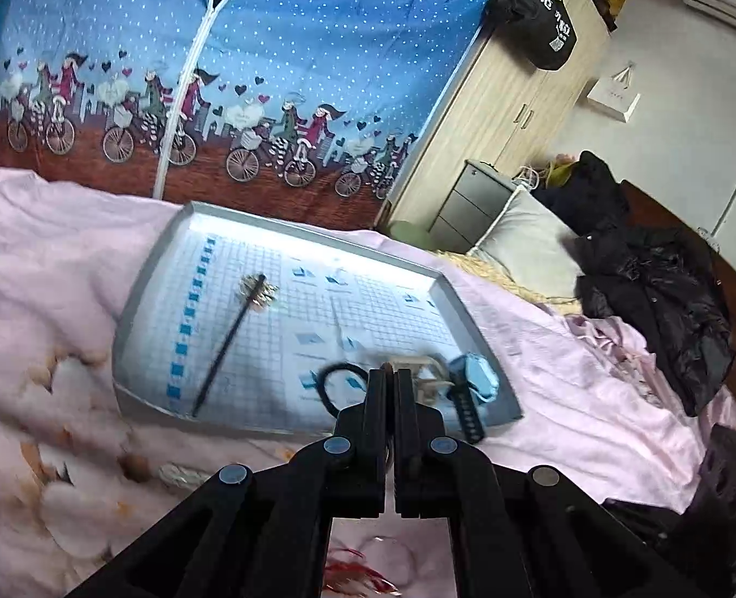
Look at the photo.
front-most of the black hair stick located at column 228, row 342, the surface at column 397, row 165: black hair stick located at column 228, row 342
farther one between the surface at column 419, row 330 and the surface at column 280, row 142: surface at column 280, row 142
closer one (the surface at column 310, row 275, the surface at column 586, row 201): surface at column 310, row 275
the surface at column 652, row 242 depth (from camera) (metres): 0.735
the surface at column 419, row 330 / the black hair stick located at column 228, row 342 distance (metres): 0.220
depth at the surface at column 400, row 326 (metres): 0.376
